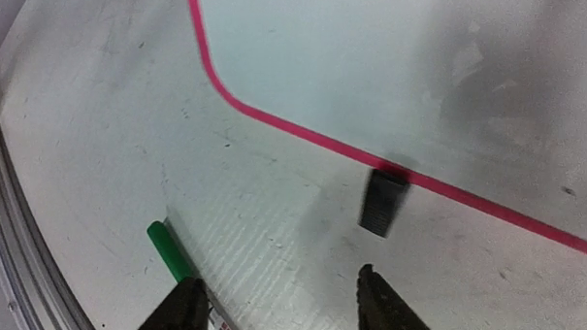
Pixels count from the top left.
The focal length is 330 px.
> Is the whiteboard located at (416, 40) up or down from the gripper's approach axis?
up
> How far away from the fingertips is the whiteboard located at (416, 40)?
0.084m
